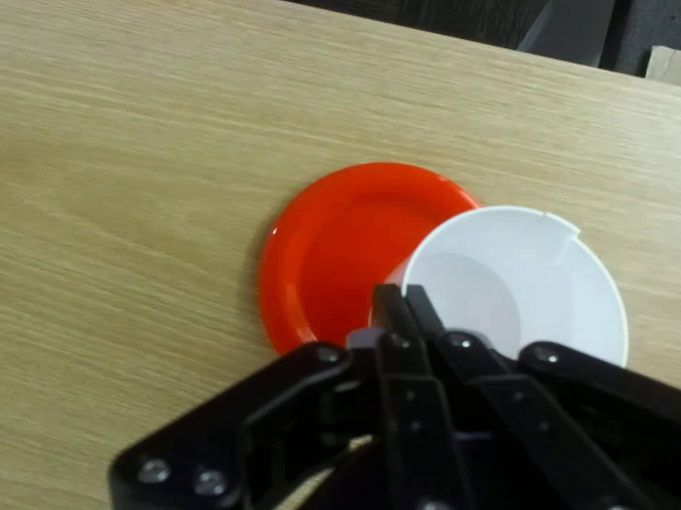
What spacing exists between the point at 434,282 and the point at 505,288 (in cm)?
2.8

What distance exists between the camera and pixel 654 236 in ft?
0.964

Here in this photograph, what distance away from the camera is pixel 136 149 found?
0.300 m

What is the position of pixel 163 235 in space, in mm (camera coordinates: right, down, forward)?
(-103, -11, 296)

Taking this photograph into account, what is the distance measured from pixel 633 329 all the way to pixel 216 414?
0.868ft

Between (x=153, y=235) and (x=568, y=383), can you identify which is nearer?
(x=568, y=383)

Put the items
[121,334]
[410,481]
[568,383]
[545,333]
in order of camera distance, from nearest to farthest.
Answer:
[410,481]
[568,383]
[545,333]
[121,334]

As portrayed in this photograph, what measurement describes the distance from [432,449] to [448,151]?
0.781ft

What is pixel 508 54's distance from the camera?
0.991ft

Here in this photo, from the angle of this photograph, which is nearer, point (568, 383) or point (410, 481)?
point (410, 481)

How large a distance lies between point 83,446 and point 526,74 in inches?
12.91

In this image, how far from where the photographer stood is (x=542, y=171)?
29.7 centimetres

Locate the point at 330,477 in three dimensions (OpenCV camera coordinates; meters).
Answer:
(-0.002, 0.038, 0.088)

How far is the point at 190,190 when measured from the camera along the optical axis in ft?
0.978

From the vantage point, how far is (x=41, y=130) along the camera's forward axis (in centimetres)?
30.2

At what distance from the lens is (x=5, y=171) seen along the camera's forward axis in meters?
0.300

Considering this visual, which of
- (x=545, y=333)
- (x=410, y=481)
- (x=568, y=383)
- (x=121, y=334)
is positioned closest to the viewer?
(x=410, y=481)

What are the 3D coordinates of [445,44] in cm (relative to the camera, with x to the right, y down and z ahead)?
(6.0, -12.1, 30.3)

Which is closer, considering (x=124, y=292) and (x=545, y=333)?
(x=545, y=333)

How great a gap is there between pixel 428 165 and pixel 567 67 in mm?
95

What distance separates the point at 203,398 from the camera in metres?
0.289

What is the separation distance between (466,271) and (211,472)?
0.144 m

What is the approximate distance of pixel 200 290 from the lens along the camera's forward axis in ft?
0.963
